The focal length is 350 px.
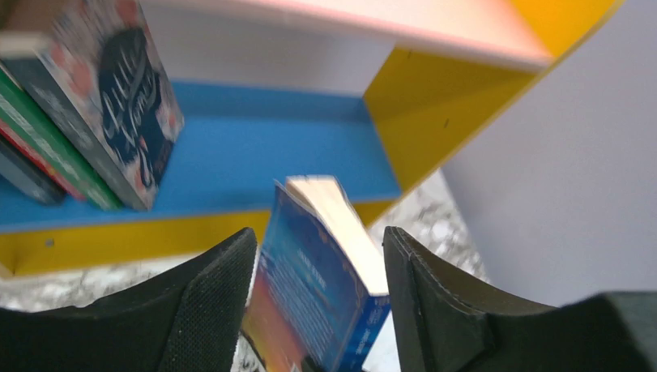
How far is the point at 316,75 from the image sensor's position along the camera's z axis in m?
0.680

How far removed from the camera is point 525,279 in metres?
0.686

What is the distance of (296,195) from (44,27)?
0.208m

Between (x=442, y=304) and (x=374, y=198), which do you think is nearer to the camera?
(x=442, y=304)

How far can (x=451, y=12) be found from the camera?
0.304 metres

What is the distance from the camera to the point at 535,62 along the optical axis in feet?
1.082

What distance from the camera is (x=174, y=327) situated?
71 millimetres

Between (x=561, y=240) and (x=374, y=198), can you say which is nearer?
(x=374, y=198)

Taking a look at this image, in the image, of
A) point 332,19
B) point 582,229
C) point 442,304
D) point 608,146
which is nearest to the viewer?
point 442,304

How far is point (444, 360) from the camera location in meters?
0.069

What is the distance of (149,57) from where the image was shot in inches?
13.61

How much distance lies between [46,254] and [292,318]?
331mm

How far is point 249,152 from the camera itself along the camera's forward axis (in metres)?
0.468

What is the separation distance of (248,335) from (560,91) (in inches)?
25.47

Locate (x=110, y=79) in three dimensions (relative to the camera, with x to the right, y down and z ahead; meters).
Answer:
(-0.176, -0.086, 0.287)

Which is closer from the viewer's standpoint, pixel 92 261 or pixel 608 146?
pixel 92 261

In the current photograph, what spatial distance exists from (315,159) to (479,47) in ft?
0.895

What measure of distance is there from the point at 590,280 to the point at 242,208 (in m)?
0.587

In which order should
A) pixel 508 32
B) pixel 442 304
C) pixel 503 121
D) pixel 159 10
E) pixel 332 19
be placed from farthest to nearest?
pixel 503 121 > pixel 159 10 > pixel 508 32 > pixel 332 19 > pixel 442 304

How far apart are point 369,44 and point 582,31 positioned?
1.280ft

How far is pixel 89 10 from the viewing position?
0.835ft

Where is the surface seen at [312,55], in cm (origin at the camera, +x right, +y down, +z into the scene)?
(-2.9, -23.4, 63.4)

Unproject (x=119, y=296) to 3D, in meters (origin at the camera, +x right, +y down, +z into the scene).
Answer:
(-0.047, 0.025, 0.079)
